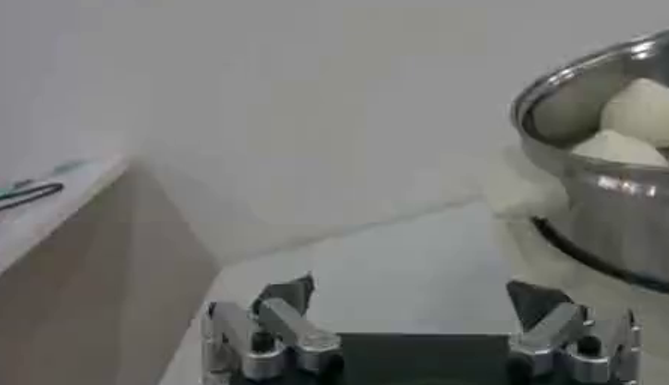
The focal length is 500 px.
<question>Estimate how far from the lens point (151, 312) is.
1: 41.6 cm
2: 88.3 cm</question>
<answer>2</answer>
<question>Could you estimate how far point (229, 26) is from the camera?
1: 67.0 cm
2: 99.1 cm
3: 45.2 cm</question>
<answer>1</answer>
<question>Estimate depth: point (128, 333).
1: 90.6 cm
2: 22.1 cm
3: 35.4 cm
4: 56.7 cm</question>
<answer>1</answer>
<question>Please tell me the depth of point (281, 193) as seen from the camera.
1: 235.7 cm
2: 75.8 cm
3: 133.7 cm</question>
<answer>2</answer>
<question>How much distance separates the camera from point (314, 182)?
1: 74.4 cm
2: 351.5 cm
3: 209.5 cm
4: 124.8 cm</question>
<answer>1</answer>
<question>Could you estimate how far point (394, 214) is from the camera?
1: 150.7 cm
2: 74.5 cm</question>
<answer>2</answer>
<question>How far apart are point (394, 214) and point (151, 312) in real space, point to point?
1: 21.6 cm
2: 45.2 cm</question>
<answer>2</answer>
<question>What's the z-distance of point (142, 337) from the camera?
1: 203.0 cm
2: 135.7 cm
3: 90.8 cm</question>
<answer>3</answer>
